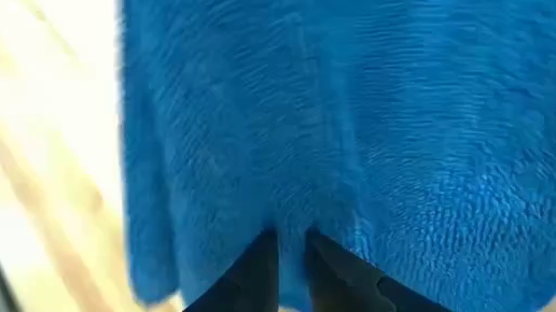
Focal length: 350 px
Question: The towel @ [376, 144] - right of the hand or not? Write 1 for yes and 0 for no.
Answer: 1

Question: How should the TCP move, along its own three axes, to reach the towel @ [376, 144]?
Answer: 0.9 inches right, 1.2 inches up, 0.4 inches forward

